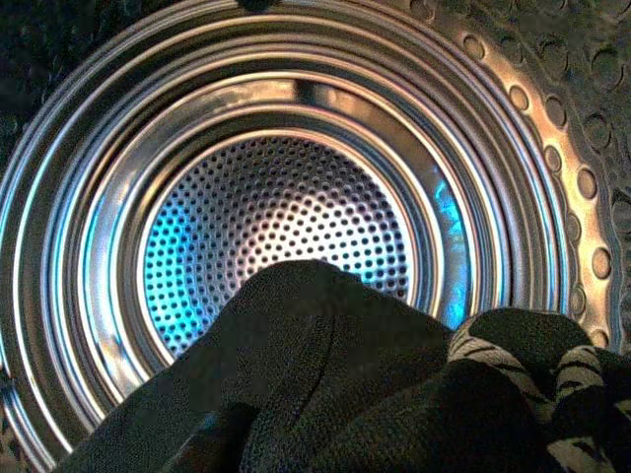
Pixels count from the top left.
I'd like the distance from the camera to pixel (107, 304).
It's 47.1 centimeters away.

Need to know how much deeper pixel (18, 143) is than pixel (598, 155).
Just about 9.7 centimeters.

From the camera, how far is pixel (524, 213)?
Roughly 37.9 centimeters.

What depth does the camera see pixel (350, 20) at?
The camera is 39.0 centimeters from pixel (350, 20).

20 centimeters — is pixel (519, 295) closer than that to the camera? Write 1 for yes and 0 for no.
0

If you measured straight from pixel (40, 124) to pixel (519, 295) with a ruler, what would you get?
Around 52.1 centimeters.

